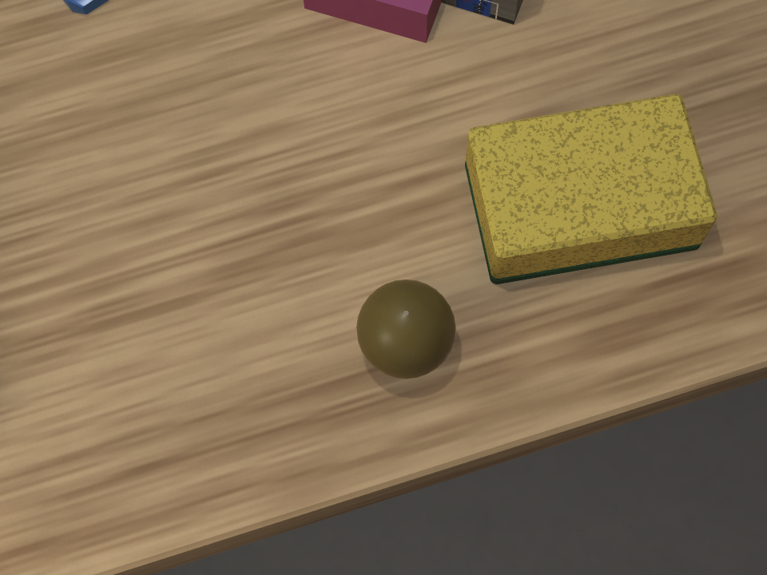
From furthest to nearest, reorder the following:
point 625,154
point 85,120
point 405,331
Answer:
point 85,120
point 625,154
point 405,331

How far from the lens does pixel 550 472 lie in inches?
49.30

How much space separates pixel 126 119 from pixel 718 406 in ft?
2.90

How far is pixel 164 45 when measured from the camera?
560 millimetres

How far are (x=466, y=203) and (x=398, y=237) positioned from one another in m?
0.03

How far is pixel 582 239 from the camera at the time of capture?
0.49 meters

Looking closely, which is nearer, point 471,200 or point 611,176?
point 611,176

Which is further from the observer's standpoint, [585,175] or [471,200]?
[471,200]

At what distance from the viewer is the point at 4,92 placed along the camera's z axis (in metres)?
0.55

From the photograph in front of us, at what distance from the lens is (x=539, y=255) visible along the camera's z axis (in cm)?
49.2

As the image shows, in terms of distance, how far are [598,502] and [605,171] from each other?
0.80 metres

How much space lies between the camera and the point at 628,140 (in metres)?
0.50

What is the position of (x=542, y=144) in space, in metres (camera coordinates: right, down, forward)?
(0.066, -0.059, 0.503)

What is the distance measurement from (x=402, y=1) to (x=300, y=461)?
0.676 ft

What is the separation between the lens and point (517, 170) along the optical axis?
1.636 feet

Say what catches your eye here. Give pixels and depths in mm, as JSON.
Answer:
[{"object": "sponge", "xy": [588, 188], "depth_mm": 495}]

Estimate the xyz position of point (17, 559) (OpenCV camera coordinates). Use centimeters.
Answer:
(-14.4, 10.7, 48.1)

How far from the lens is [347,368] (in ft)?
1.66
